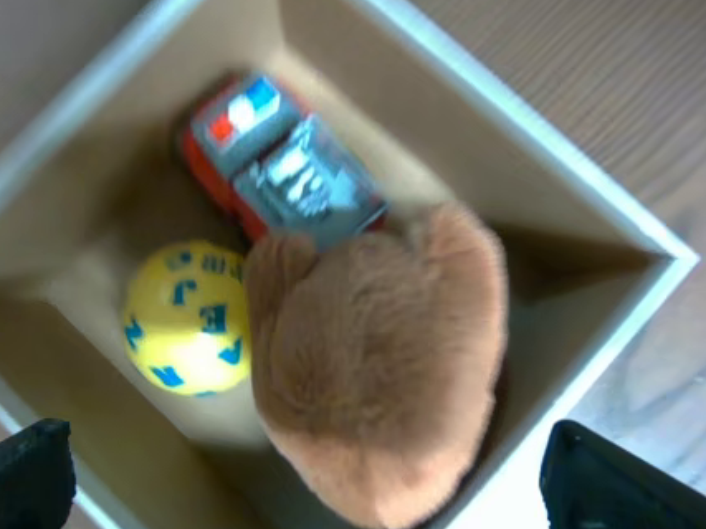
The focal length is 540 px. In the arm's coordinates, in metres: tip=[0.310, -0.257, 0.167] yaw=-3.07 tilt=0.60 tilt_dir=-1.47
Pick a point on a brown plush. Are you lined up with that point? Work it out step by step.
Brown plush: at (379, 311)
Going straight down, the gripper lands at: (301, 406)
Gap right in the image: about 0.022 m
Gap up in the image: about 0.027 m
Image right, in the arm's axes = (cos(yaw), sin(yaw)) = (cos(-3.07), sin(-3.07)) = (-0.997, -0.072)
Image up, in the arm's axes = (-sin(yaw), cos(yaw)) = (0.072, -0.997)
Move = gap right * image right + gap up * image up = 0.022 * (-0.997, -0.072) + 0.027 * (0.072, -0.997) = (-0.020, -0.029) m
Goal = tip + move = (0.310, -0.257) + (-0.020, -0.029) = (0.290, -0.286) m
Distance to move = sqrt((-0.020)^2 + (-0.029)^2) = 0.035 m
Lined up (within 0.02 m)? 0.035 >= 0.02, so no
